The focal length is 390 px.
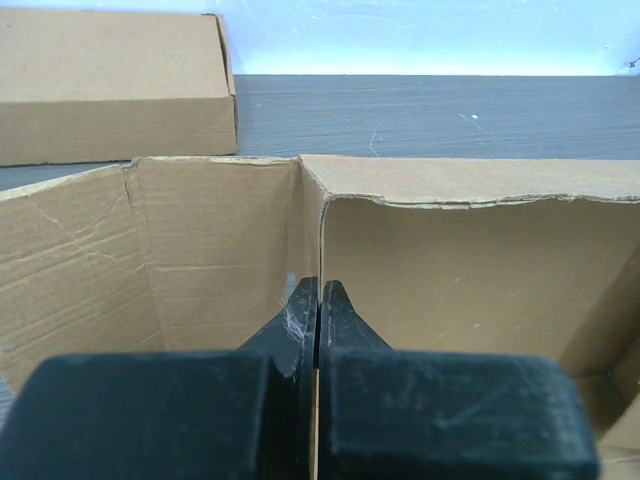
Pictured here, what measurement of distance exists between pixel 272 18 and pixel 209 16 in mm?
79

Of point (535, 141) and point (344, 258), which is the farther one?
point (535, 141)

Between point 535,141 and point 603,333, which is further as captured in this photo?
point 535,141

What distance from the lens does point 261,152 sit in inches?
16.53

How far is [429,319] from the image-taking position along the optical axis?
0.233 m

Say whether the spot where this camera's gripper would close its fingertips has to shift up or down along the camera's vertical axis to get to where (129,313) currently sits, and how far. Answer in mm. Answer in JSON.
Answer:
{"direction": "down", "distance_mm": 20}

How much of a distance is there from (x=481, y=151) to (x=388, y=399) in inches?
19.51

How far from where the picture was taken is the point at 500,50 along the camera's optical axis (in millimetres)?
605

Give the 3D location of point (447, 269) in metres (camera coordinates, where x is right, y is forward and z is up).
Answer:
(0.071, 0.219, -0.015)

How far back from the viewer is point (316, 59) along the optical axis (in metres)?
0.546

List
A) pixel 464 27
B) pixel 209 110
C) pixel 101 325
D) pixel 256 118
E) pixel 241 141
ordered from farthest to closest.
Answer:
1. pixel 464 27
2. pixel 256 118
3. pixel 241 141
4. pixel 209 110
5. pixel 101 325

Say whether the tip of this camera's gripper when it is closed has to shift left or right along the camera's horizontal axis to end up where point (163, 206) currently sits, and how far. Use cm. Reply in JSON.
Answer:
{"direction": "left", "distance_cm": 7.1}

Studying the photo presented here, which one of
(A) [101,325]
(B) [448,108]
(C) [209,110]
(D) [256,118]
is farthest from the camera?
(B) [448,108]

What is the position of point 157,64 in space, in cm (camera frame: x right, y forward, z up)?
(-16.4, 39.1, 17.8)

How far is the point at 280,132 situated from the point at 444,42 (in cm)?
31.1

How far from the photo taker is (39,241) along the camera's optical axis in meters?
0.156

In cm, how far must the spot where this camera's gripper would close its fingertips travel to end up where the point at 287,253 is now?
5.7

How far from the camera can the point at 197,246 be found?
0.195 m

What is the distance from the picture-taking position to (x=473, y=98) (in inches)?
21.66

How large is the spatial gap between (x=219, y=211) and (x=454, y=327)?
0.514ft

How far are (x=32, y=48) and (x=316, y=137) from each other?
294 mm

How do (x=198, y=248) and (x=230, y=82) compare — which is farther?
(x=230, y=82)

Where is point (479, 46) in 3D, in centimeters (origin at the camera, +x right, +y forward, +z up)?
(24.1, 59.1, 29.7)

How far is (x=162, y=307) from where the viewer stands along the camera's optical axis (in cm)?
21.1

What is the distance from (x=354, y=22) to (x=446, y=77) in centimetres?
16.0

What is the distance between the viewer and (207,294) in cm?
21.1

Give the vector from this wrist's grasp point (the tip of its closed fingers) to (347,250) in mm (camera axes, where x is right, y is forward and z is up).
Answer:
(16, 50, 13)
